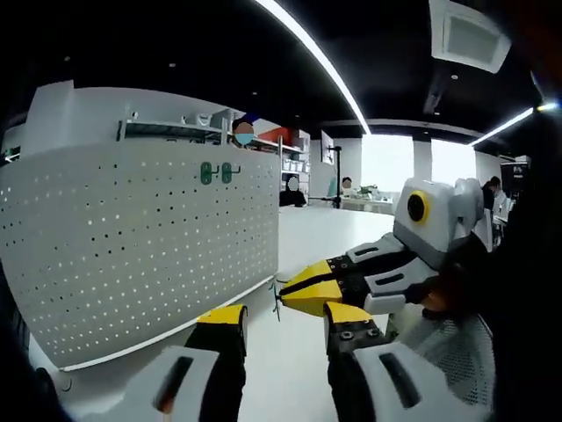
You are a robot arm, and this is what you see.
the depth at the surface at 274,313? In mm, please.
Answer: 397 millimetres.
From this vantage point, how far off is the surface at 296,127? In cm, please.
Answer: 481.9 centimetres.
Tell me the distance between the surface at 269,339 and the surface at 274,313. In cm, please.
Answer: 8.7 centimetres.
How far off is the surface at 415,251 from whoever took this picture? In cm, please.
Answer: 13.3 centimetres.
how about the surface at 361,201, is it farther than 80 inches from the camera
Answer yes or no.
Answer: Yes.
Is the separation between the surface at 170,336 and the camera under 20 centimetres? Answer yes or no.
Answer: No.
